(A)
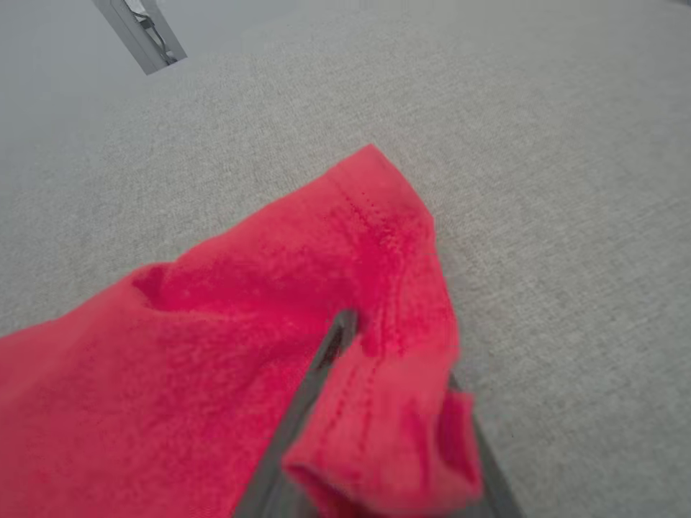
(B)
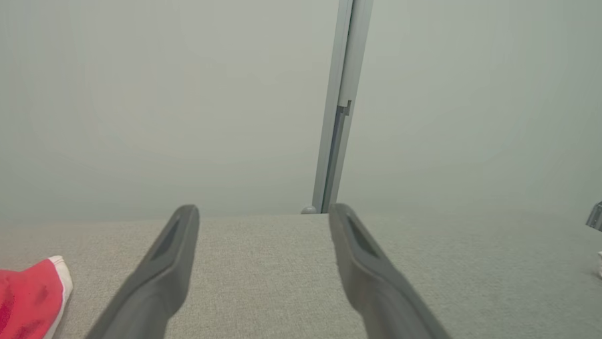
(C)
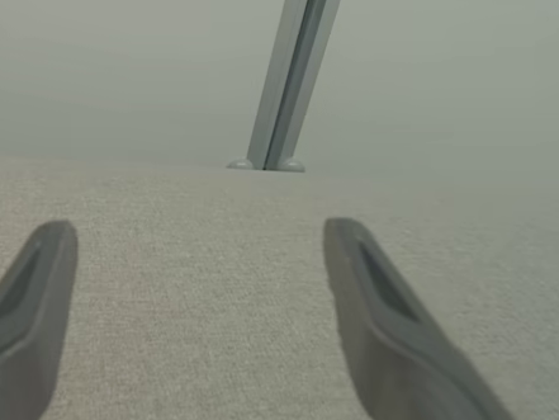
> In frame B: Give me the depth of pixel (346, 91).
Looks like 29.9 in.
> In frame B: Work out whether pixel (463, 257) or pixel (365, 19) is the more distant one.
Looks like pixel (365, 19).
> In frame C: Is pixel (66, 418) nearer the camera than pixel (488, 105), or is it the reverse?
Pixel (66, 418).
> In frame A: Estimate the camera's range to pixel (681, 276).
Approximately 3.4 in.
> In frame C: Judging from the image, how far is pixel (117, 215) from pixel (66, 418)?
Best guess: 6.1 in.
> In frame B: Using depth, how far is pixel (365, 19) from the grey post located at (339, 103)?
~7.0 in
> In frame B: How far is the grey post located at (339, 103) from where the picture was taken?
30.1 in from the camera.
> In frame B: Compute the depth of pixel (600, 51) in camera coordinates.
Close to 36.1 in.
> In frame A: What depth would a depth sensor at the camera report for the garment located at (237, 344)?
Approximately 3.8 in.
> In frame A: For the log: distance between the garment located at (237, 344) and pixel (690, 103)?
Just about 7.2 in.
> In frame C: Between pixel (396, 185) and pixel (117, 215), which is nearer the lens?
Pixel (117, 215) sits closer.
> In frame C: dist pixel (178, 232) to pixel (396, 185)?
I get 8.6 in.
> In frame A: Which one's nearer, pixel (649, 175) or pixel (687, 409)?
Pixel (687, 409) is in front.
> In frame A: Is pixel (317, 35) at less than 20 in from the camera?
Yes.
